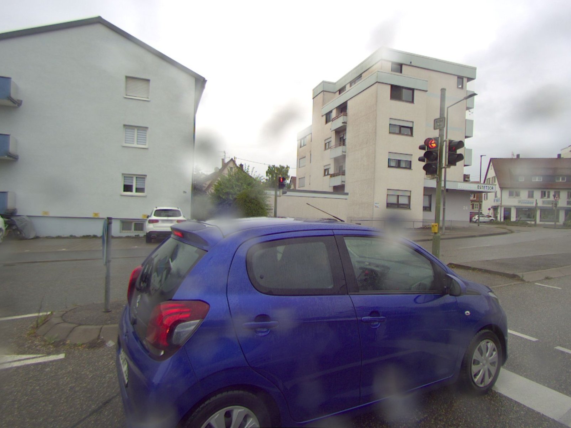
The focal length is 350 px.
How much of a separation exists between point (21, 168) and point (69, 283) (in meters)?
6.15

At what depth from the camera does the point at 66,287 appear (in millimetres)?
18652

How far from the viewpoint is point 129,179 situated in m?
19.9

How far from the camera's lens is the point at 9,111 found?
58.6ft

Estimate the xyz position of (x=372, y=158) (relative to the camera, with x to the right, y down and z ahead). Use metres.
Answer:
(7.26, -4.46, 29.31)

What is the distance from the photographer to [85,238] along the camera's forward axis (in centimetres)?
1909

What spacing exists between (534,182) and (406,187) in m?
51.7

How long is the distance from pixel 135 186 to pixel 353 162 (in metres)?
18.8

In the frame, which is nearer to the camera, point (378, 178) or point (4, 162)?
point (4, 162)

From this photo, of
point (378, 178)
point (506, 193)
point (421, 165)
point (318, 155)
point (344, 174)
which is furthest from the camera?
point (506, 193)

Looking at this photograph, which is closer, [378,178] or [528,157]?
[378,178]

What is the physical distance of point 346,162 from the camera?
33374 mm

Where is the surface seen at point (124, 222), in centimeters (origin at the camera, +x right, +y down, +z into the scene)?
(-904, 46, 1984)

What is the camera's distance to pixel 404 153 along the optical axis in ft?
99.5

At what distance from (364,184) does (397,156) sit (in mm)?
3650

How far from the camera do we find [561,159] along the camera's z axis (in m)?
69.5

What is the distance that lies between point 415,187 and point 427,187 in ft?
10.7

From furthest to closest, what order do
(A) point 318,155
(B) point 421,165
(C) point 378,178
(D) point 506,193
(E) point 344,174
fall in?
(D) point 506,193, (A) point 318,155, (E) point 344,174, (C) point 378,178, (B) point 421,165

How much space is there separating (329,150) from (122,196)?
858 inches

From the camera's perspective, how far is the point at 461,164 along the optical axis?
34.6 m

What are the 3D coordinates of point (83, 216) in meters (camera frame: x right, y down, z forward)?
(-10.92, 0.13, 19.07)

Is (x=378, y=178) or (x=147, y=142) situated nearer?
(x=147, y=142)

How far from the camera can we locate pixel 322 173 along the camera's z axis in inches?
1521
